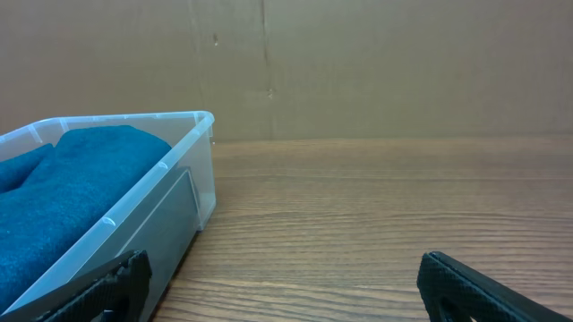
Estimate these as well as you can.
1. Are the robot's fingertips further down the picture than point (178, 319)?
No
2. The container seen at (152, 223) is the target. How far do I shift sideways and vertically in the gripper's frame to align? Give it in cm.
Left 12.2 cm, down 9.3 cm
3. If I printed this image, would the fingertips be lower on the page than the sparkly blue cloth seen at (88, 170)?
Yes
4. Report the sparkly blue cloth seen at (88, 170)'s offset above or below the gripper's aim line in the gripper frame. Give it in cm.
Down 5.5 cm
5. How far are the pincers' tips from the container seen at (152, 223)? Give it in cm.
21.2 cm
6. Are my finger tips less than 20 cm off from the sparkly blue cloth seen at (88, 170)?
No
